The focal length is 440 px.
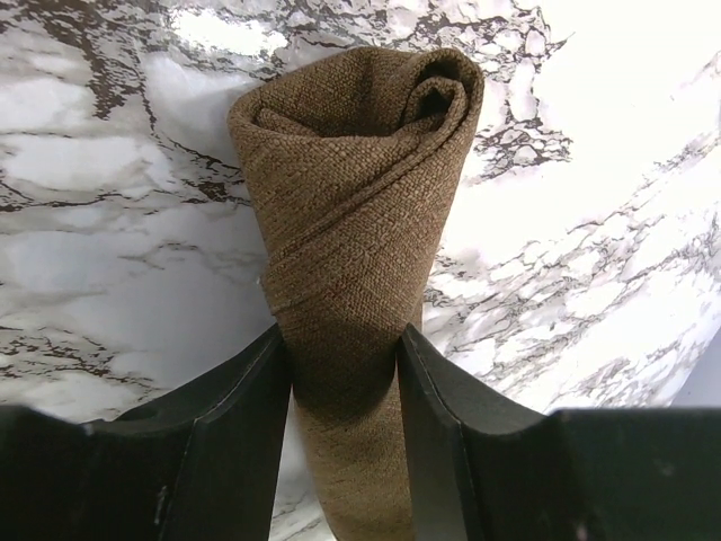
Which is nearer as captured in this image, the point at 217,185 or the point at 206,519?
the point at 206,519

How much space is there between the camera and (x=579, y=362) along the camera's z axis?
34.6 cm

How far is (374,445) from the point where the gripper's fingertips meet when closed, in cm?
4.3

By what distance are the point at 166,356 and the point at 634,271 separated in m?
0.325

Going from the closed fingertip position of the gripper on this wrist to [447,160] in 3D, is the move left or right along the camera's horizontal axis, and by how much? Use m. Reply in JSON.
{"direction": "right", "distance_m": 0.027}

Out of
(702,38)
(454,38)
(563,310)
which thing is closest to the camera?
(454,38)

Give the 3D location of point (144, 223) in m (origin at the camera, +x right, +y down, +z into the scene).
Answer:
(-0.056, -0.013, 0.113)

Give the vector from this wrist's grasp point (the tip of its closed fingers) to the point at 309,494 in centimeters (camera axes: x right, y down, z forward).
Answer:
(-2.0, 8.8, 6.5)

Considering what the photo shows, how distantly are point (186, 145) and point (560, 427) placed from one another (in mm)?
107

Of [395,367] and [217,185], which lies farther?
[395,367]

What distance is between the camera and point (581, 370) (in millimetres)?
358

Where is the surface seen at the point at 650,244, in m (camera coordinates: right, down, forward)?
(0.209, -0.023, 0.319)

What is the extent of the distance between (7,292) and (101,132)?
44mm

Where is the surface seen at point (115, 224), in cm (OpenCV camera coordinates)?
(-6.2, -1.3, 10.9)

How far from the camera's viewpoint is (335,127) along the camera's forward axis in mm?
121

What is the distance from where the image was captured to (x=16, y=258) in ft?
0.329

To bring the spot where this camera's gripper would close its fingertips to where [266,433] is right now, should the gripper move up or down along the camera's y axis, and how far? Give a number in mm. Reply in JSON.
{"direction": "down", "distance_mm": 17}

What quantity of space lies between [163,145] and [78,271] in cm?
3.8

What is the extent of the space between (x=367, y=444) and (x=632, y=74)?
0.206 meters

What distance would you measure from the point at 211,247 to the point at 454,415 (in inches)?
3.37

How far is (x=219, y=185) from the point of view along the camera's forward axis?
0.392ft

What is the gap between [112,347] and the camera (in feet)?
0.404

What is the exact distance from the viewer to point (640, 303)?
36.7 cm

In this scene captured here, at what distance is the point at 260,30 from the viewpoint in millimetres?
108

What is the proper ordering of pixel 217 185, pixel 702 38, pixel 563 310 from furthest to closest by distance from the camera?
pixel 563 310
pixel 702 38
pixel 217 185

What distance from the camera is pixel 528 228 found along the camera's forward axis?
0.709 ft
